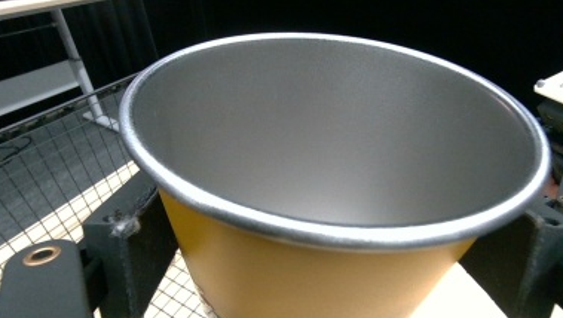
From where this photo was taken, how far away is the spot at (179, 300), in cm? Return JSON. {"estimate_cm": 30}
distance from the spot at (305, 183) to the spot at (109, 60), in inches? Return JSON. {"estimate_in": 105}
